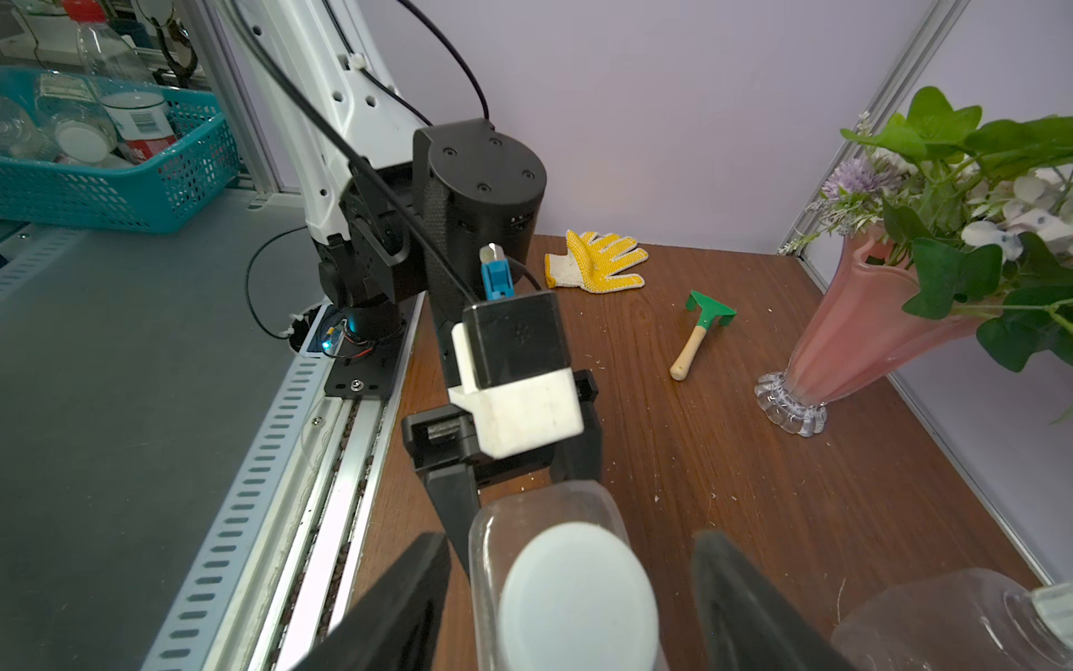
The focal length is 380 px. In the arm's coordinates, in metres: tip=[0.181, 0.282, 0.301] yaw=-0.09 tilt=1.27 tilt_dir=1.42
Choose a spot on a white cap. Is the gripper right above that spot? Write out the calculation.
White cap: at (579, 618)
Where the gripper would land: (557, 553)
Error right in the picture ≈ 0.003 m
Error up in the picture ≈ -0.014 m
Picture right, in the arm's axes = (cos(yaw), sin(yaw)) = (cos(-0.09), sin(-0.09)) = (0.996, -0.090)
Picture up, in the arm's axes = (-sin(yaw), cos(yaw)) = (0.090, 0.996)
Move = error right × picture right + error up × picture up = 0.003 × (0.996, -0.090) + (-0.014) × (0.090, 0.996) = (0.002, -0.014) m
Target = tip + move = (0.181, 0.282) + (0.002, -0.014) = (0.183, 0.268) m
Distance to move = √(0.002² + (-0.014)²) = 0.014 m
Lined up (within 0.02 m)? 0.014 < 0.02, so yes
